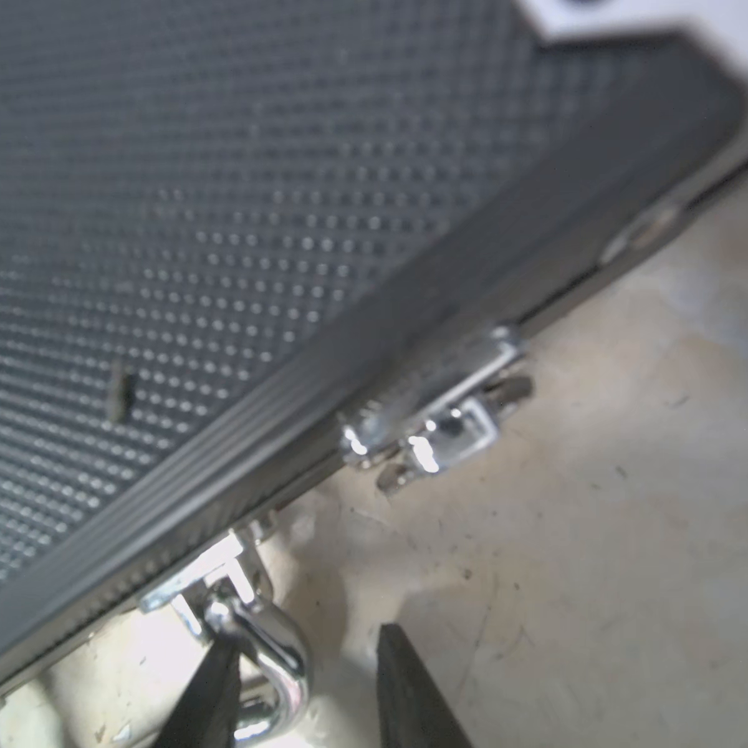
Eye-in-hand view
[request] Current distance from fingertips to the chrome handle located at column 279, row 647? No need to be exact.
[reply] Distance is 1 centimeter.
